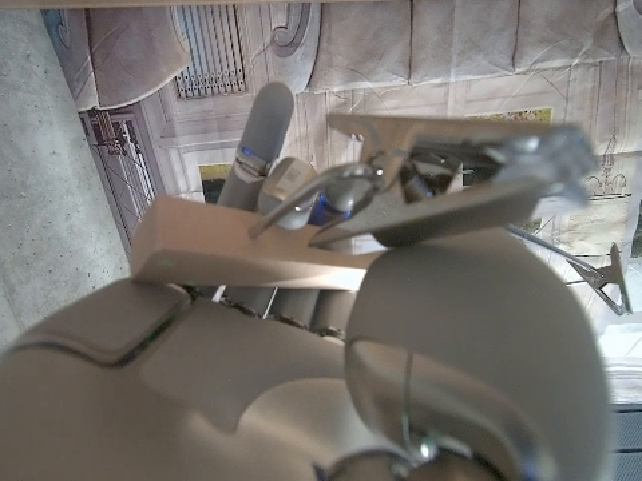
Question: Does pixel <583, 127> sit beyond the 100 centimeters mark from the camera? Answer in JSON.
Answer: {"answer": false}

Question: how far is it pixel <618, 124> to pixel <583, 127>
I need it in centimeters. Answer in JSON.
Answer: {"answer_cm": 6.1}

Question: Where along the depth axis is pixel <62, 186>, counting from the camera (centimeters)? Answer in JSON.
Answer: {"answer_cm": 60.5}

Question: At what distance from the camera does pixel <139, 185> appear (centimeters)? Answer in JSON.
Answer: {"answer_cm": 60.7}

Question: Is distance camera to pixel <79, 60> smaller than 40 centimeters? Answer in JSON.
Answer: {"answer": false}

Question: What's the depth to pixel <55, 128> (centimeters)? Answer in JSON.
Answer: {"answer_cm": 59.1}

